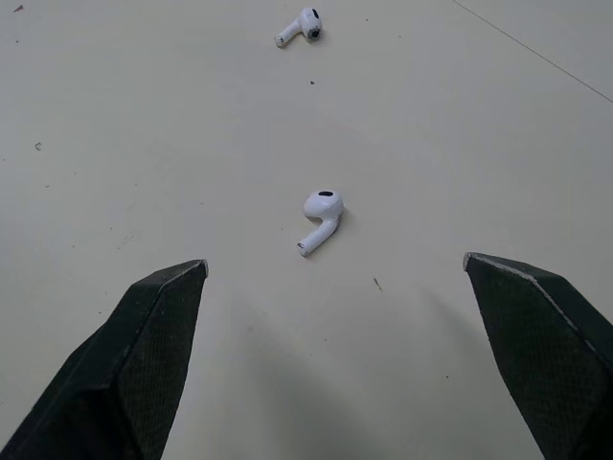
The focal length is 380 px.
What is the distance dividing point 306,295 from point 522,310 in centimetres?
8.5

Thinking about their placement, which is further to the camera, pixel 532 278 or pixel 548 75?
pixel 548 75

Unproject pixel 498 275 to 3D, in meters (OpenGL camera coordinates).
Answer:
(0.044, -0.010, -0.087)

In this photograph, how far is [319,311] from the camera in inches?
5.71

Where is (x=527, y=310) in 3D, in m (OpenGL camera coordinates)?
(0.044, -0.016, -0.075)

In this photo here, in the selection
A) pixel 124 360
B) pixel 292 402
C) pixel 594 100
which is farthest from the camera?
pixel 594 100

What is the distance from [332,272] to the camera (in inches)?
6.07

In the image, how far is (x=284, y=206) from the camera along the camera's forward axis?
16.7 cm

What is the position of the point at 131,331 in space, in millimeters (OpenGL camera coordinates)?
(-30, -17, -63)

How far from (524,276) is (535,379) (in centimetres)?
2.0

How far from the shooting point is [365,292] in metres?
0.15

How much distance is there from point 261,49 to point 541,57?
0.555 feet

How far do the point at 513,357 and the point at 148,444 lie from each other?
0.07 meters

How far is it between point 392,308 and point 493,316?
0.06 metres

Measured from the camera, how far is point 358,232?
163 millimetres

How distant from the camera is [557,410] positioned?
66 millimetres

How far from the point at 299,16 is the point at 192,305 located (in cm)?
19.2

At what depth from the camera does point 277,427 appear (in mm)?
117

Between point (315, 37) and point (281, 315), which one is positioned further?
point (315, 37)

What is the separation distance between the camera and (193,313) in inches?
3.69

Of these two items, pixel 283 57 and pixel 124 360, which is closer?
pixel 124 360

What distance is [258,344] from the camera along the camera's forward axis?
0.13m

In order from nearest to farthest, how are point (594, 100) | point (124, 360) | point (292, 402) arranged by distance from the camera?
point (124, 360)
point (292, 402)
point (594, 100)
